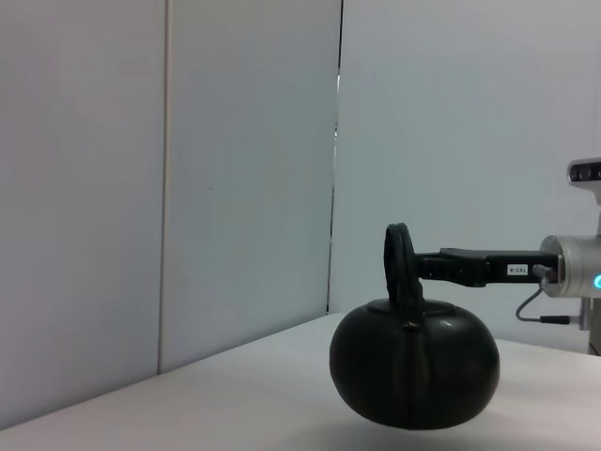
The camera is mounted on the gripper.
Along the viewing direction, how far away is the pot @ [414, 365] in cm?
~40.4 cm

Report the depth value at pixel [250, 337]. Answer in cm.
~79.9 cm

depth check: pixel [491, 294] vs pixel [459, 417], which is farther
pixel [491, 294]

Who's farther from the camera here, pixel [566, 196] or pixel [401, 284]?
pixel [566, 196]

